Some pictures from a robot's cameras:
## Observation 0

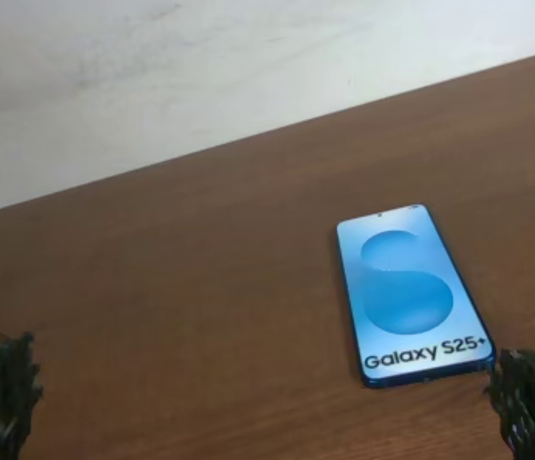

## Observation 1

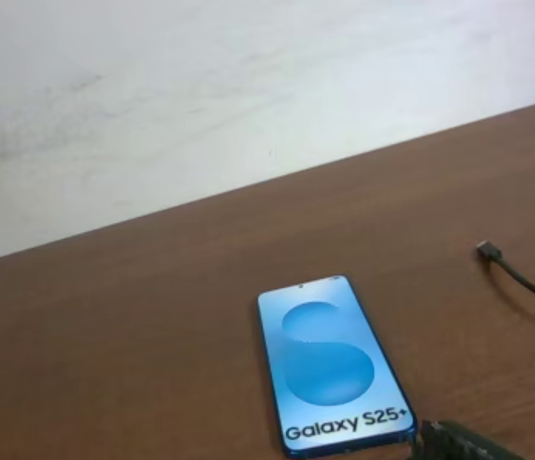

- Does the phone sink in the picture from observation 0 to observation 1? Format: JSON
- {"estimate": "yes"}
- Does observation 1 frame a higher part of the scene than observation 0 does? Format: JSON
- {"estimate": "yes"}
